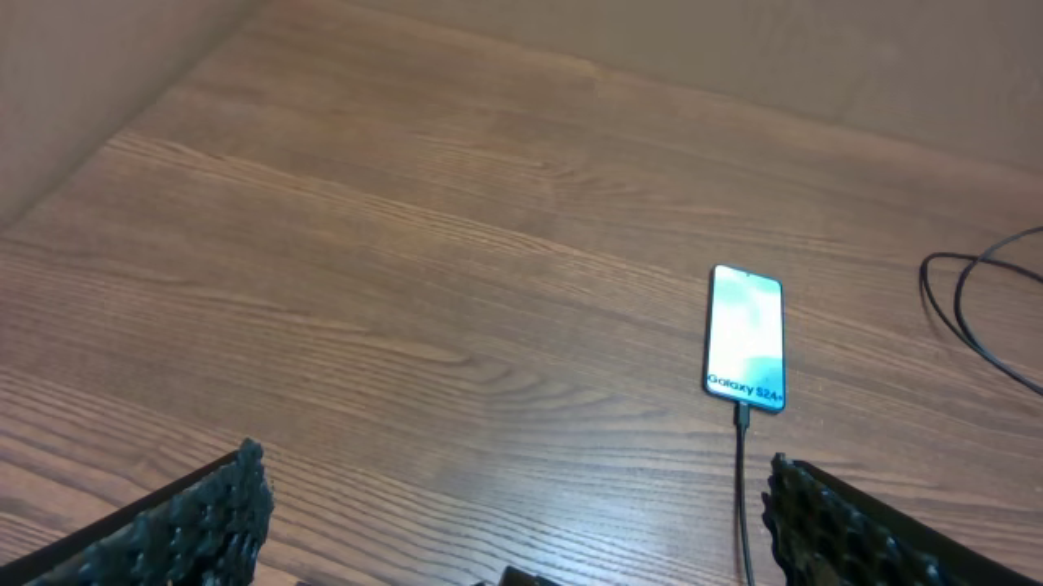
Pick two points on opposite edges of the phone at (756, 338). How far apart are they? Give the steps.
Physical size ≈ 7.8 cm
Edge pixels: (708, 338), (783, 338)
Apparent size = 783 - 708 = 75 px
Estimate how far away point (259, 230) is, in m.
0.537
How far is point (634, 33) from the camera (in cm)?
75.0
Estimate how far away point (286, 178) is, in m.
0.581
